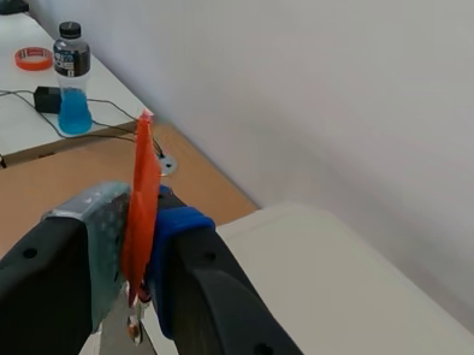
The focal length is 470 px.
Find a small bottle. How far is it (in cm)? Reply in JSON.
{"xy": [71, 48], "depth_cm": 86.5}
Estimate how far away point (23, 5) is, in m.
1.450
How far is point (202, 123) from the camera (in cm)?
97.3
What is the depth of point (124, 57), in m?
1.162
